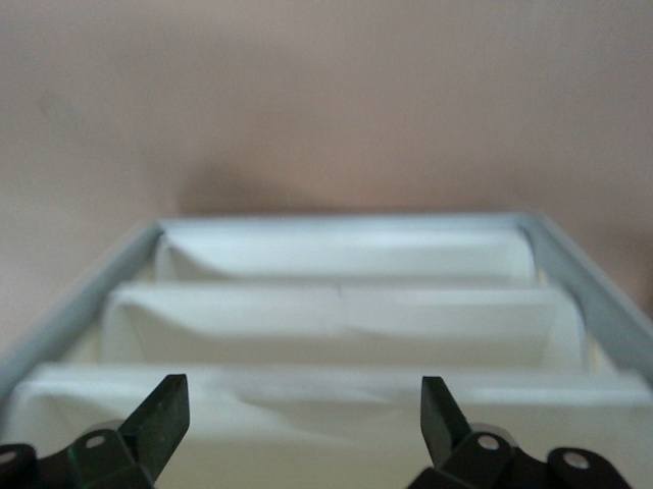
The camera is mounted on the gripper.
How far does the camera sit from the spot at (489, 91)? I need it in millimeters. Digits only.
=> 238
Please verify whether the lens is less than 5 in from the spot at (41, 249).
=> no
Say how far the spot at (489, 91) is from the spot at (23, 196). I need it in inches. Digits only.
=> 13.7
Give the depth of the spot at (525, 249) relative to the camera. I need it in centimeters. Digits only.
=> 25.1
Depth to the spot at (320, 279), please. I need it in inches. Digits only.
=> 11.2
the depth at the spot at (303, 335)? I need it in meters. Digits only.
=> 0.224
